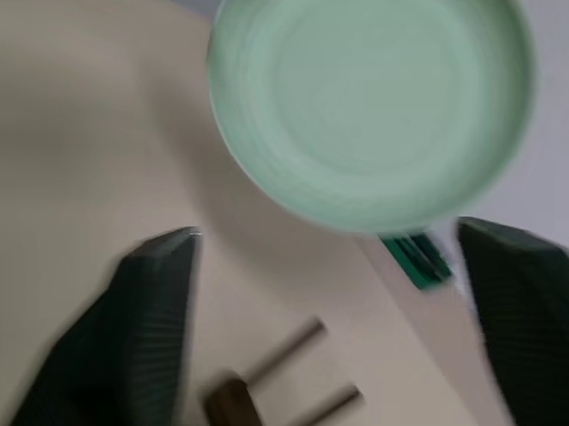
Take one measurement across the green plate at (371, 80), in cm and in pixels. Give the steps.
Real size ≈ 21.1 cm
Edge pixels: (210, 80), (532, 80)
Size in the image = 532 − 210 = 322 px
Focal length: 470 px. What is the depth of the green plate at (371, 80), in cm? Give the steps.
Distance = focal length × real size / size in the image = 470 × 21.1 / 322 = 30.8 cm
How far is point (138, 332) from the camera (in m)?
0.066
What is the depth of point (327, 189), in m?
0.330
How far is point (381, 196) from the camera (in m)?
0.322
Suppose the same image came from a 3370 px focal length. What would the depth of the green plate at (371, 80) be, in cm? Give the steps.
Distance = focal length × real size / size in the image = 3370 × 21.1 / 322 = 220.8 cm
